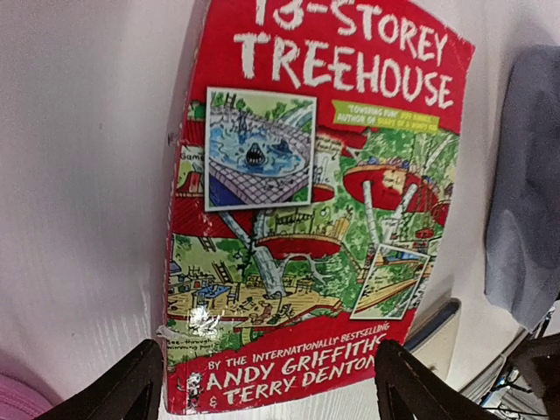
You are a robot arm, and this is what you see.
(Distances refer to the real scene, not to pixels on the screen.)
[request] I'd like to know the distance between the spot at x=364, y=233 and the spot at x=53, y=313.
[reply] 13.4 centimetres
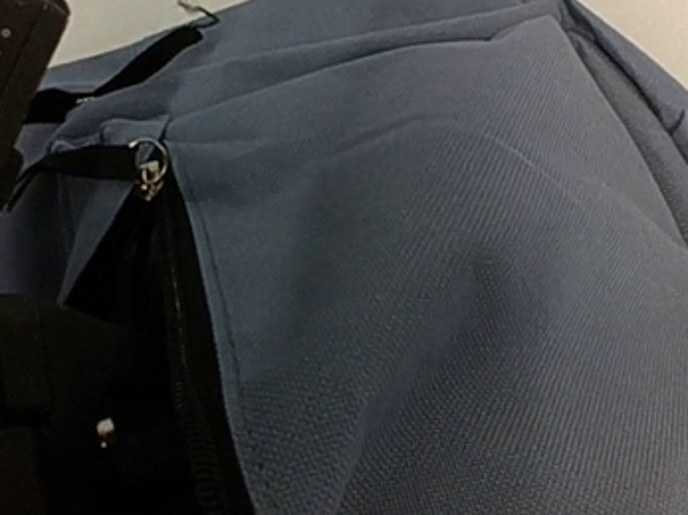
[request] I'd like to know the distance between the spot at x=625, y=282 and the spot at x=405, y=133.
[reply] 6.8 centimetres
